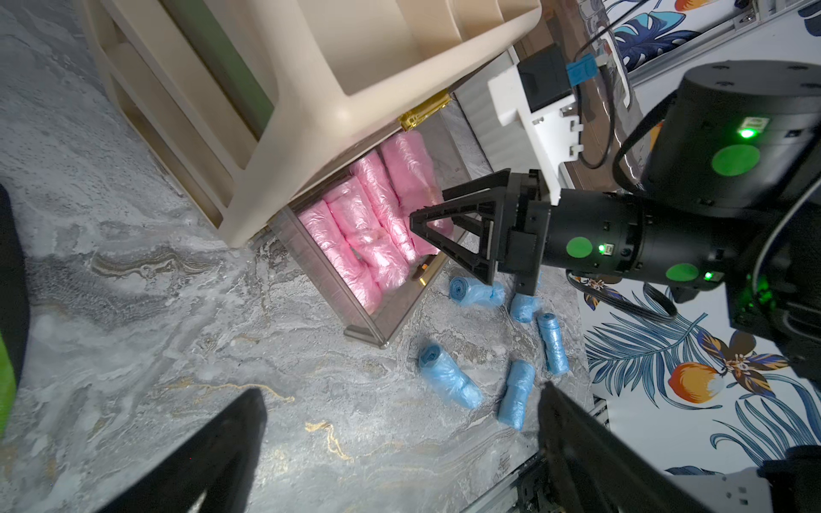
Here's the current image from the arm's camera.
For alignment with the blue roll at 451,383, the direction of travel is right.
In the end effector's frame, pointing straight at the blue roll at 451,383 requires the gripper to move down.
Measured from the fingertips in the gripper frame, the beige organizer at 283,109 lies 0.037 meters to the left, 0.082 meters up and 0.034 meters forward.
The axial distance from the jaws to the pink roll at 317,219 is 0.166 meters.
